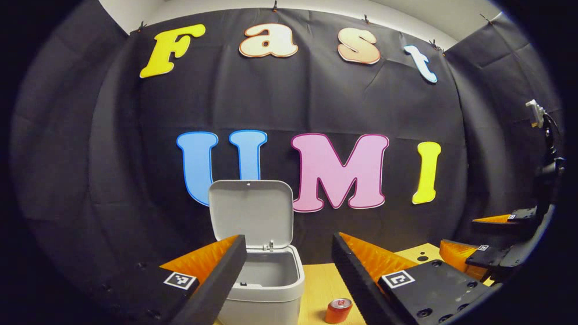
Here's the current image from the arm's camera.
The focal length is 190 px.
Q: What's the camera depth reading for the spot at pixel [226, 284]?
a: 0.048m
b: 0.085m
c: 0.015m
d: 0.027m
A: b
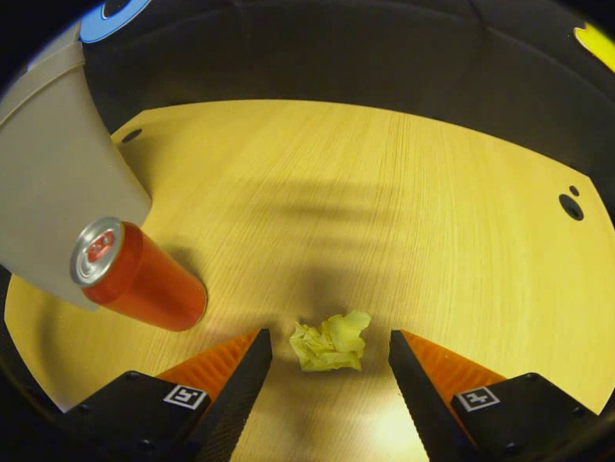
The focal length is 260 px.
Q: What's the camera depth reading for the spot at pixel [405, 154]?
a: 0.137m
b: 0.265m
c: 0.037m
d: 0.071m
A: b
